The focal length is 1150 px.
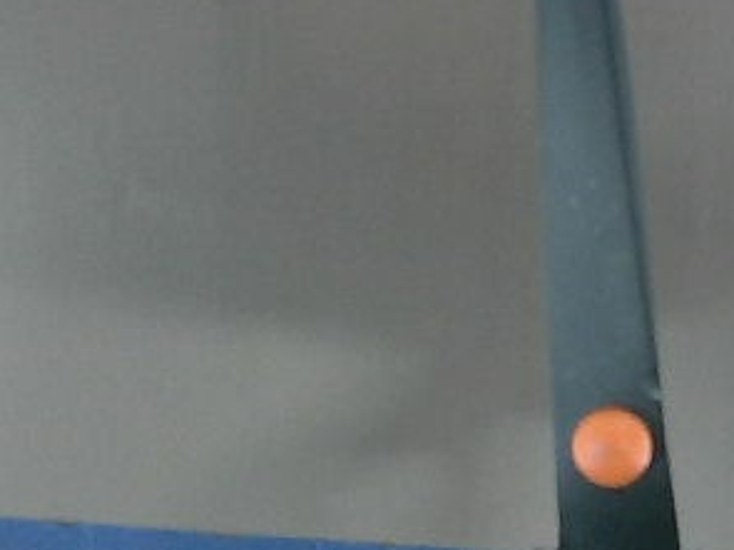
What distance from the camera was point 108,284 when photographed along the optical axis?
29.2 centimetres

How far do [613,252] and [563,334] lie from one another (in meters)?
0.01

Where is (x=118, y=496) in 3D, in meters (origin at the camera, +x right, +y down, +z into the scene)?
(-0.062, 0.056, 0.299)

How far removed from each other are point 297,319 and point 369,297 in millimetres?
19

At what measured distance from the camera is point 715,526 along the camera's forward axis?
0.27 metres

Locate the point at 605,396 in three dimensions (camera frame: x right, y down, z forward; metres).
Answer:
(0.029, 0.015, 0.140)

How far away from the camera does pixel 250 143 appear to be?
0.925 ft

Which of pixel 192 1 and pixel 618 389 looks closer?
pixel 618 389

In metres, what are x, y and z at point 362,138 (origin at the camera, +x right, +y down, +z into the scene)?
(-0.001, -0.032, 0.278)

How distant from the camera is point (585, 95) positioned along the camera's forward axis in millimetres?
138

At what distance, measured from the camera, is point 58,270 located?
0.964 feet

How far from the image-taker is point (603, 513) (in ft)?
0.46

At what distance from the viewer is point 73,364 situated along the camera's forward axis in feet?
0.97

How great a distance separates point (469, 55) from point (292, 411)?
0.10m

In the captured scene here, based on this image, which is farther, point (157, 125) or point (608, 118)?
point (157, 125)

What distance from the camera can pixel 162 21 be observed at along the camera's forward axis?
281 mm

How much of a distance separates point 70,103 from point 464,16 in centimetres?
9.6

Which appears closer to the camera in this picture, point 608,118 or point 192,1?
point 608,118

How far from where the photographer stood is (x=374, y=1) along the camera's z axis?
273 mm

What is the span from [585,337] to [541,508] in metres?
0.15

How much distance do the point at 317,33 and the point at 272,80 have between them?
0.01 metres
